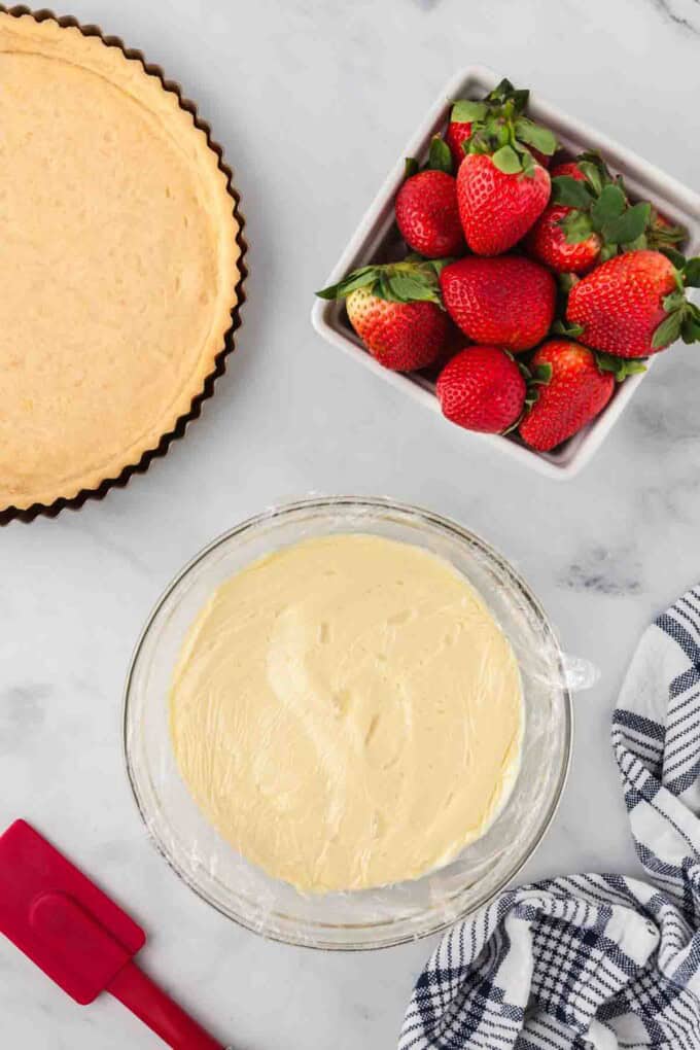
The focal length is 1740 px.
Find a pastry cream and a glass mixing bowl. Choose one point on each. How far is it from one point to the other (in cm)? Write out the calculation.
Pastry cream: pixel (346, 714), depth: about 78.4 cm
Glass mixing bowl: pixel (391, 900), depth: about 81.1 cm
Difference in the image plane: about 9.2 cm
Depth difference = 81.1 - 78.4 = 2.7 cm
Distance = sqrt(difference in the image plane^2 + depth difference^2) = sqrt(9.2^2 + 2.7^2) = 9.6 cm
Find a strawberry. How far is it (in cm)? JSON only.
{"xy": [395, 312], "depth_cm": 71.6}
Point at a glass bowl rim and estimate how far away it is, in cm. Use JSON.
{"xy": [430, 521], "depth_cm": 80.3}
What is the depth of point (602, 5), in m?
0.81
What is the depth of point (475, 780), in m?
0.79
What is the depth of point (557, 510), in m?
0.82
